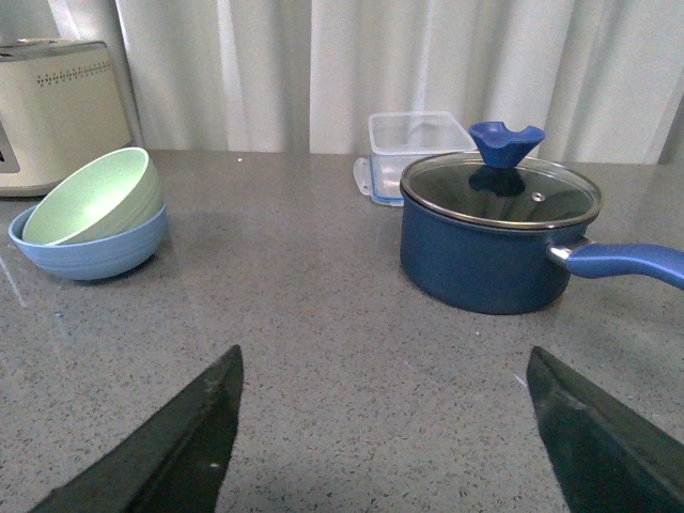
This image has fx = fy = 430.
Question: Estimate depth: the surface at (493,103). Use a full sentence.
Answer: Looking through the camera, the surface at (493,103) is about 69.5 cm away.

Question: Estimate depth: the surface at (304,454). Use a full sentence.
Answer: Looking through the camera, the surface at (304,454) is about 24.8 cm away.

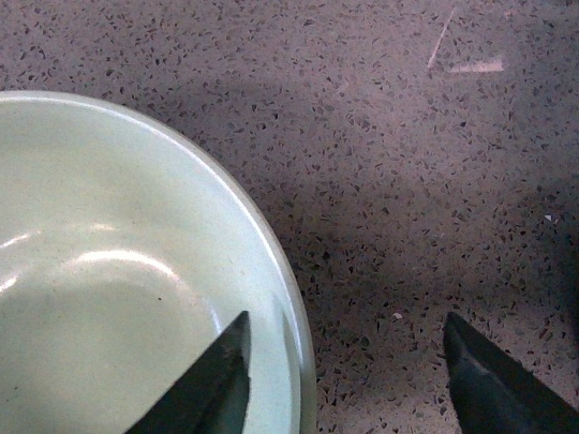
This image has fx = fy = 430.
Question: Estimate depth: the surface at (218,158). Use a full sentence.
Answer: Looking through the camera, the surface at (218,158) is about 15.2 cm away.

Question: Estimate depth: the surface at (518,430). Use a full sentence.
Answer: Looking through the camera, the surface at (518,430) is about 7.0 cm away.

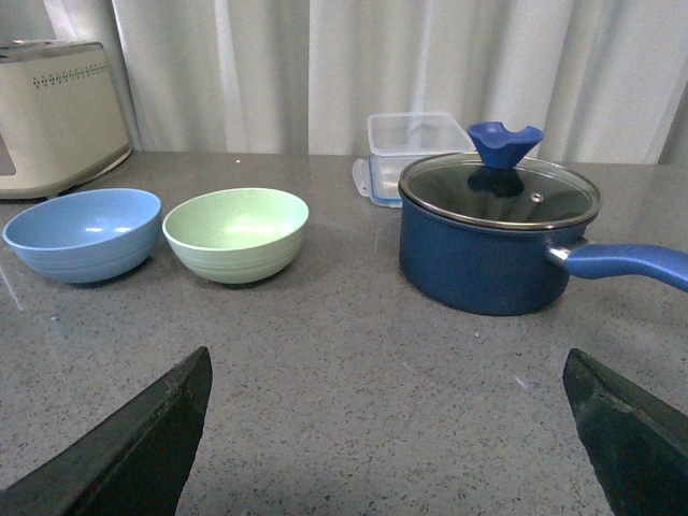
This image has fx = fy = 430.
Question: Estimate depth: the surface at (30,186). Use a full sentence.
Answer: Looking through the camera, the surface at (30,186) is about 55.4 cm away.

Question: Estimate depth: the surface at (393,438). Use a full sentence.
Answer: Looking through the camera, the surface at (393,438) is about 25.8 cm away.

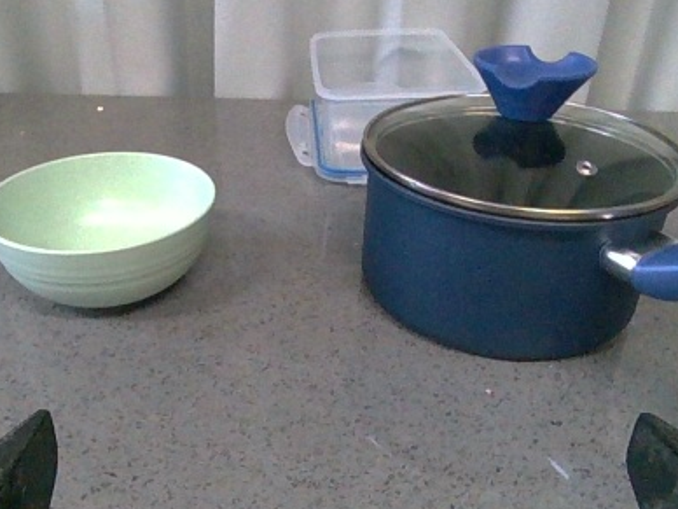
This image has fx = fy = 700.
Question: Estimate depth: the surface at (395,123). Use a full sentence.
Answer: Looking through the camera, the surface at (395,123) is about 41.0 cm away.

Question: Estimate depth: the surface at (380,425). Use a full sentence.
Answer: Looking through the camera, the surface at (380,425) is about 32.0 cm away.

